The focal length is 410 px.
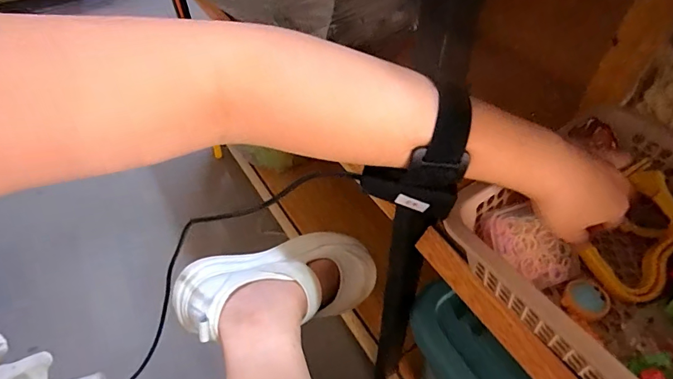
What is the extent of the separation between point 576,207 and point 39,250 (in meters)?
1.277

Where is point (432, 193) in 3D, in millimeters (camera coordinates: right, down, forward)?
(69, 3, 296)

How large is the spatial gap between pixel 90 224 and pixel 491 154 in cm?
119.4

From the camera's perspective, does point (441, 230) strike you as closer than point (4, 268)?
Yes

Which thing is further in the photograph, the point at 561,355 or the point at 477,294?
the point at 477,294

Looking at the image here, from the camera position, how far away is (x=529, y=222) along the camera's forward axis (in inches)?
13.73

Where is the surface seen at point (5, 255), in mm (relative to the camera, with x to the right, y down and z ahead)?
(-852, 171, 1094)

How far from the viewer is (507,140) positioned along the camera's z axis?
0.244m

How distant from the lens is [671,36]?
1.238ft

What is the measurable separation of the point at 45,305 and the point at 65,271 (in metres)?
0.093

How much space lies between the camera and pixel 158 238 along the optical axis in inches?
46.55

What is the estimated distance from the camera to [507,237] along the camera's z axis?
341 mm

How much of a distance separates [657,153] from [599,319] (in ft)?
0.567

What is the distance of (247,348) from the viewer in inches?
14.77

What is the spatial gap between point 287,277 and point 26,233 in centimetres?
101.8

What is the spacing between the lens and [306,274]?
0.467 m

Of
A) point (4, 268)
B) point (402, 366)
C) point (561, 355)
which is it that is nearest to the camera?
point (561, 355)

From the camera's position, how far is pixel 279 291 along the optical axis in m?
0.434

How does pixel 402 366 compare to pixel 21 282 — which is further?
pixel 21 282

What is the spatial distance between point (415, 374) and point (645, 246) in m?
0.461

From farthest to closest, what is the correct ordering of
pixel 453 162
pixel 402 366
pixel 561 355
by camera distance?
1. pixel 402 366
2. pixel 561 355
3. pixel 453 162

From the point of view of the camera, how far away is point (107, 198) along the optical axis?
116.2 cm

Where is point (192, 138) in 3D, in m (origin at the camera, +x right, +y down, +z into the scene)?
(-0.078, -0.028, 0.226)
